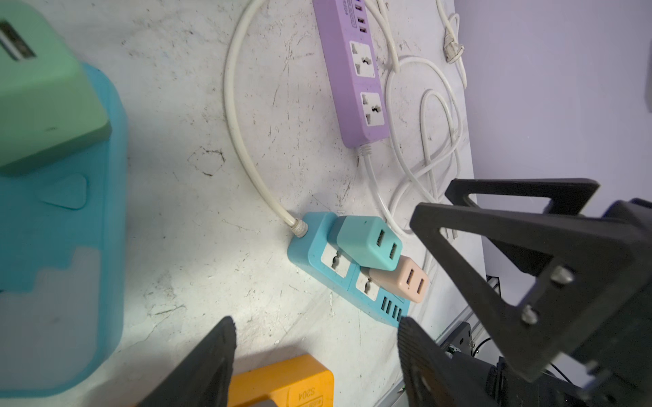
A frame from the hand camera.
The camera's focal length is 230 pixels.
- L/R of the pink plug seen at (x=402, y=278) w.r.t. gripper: Right
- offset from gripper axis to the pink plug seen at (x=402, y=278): 3 inches right, then 2 inches down
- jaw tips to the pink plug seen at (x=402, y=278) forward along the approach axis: 3 inches
